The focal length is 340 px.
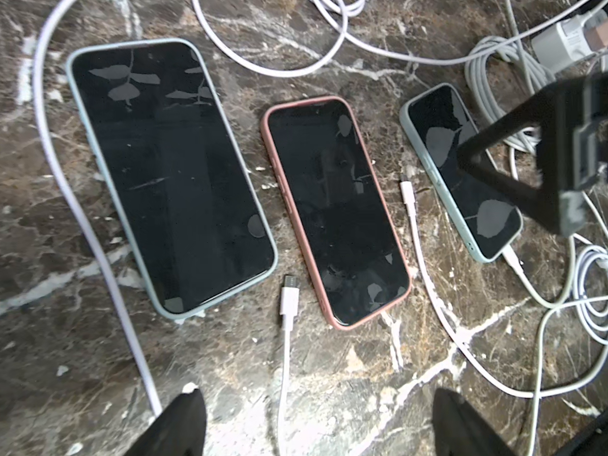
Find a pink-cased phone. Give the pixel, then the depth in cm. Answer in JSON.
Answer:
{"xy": [335, 210], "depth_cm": 24.1}

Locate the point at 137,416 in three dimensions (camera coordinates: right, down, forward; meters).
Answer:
(-0.083, 0.088, 0.180)

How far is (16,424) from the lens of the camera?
161 millimetres

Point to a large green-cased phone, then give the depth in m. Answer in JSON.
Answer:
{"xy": [172, 175], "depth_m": 0.201}

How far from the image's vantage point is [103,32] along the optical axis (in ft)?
0.679

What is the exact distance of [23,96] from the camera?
0.605 feet

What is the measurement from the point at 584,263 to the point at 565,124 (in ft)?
0.943

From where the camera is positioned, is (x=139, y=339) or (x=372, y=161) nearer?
(x=139, y=339)

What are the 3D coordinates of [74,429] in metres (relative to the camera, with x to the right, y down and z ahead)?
(-0.107, 0.088, 0.169)

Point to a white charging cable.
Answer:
(514, 263)

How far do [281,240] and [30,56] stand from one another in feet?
0.556

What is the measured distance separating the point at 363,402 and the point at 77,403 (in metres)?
0.162

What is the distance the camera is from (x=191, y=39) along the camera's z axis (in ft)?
0.751

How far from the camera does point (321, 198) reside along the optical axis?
0.238 m

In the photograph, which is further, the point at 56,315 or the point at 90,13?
the point at 90,13

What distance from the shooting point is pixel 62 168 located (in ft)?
0.611

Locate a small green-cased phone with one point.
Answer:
(461, 169)

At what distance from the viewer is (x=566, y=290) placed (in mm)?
339

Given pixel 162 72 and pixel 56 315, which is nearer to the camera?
pixel 56 315

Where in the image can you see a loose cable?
(287, 318)

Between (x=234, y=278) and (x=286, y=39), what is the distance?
0.577ft

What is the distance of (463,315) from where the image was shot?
0.282m
